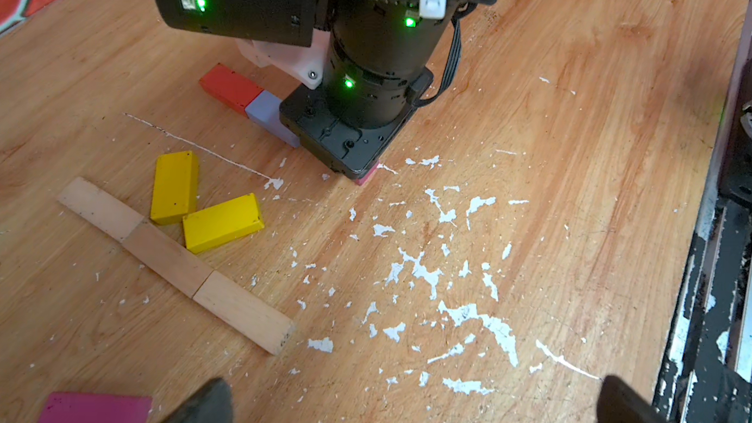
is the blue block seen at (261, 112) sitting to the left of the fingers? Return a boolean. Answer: true
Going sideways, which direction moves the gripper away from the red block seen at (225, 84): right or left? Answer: right
